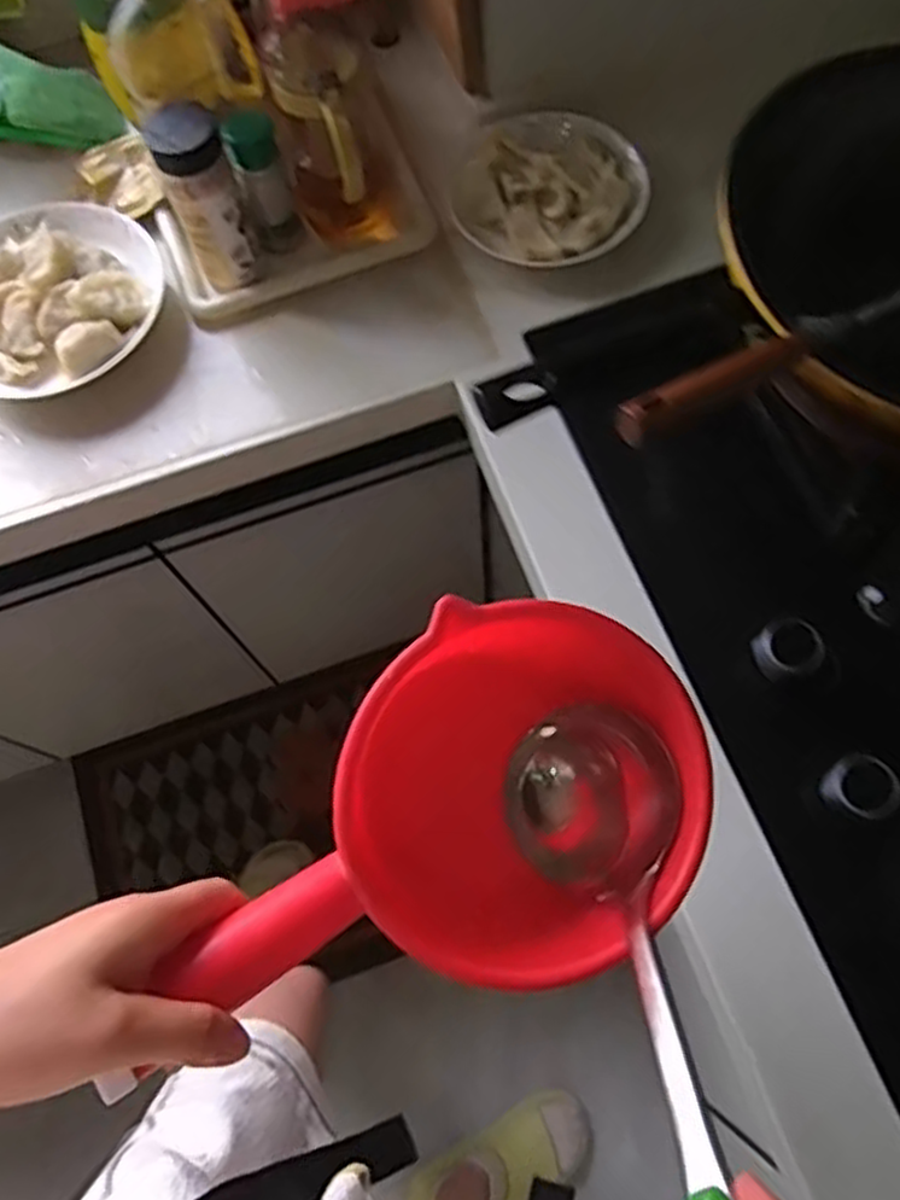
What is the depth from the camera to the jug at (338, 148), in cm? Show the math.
Edge pixels: (304, 22), (362, 245)
Real size across the line of sight ≈ 19.5 cm
Apparent size = √((362 − 304)² + (245 − 22)²) = 230 px
Focal length ≈ 850 px
Distance from the camera = focal length × real size / apparent size = 850 × 19.5 / 230 = 72.1 cm
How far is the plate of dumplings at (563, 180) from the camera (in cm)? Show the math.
Edge pixels: (451, 190), (650, 190)
Real size across the line of sight ≈ 17.6 cm
Apparent size = 650 − 451 = 199 px
Distance from the camera = focal length × real size / apparent size = 850 × 17.6 / 199 = 75.2 cm
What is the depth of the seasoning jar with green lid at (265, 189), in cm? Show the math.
Edge pixels: (241, 110), (282, 252)
Real size across the line of sight ≈ 12.6 cm
Apparent size = √((282 − 241)² + (252 − 110)²) = 148 px
Distance from the camera = focal length × real size / apparent size = 850 × 12.6 / 148 = 72.4 cm
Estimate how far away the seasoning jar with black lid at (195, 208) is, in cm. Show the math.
Edge pixels: (170, 105), (242, 287)
Real size across the line of sight ≈ 16.0 cm
Apparent size = √((242 − 170)² + (287 − 105)²) = 196 px
Distance from the camera = focal length × real size / apparent size = 850 × 16.0 / 196 = 69.4 cm
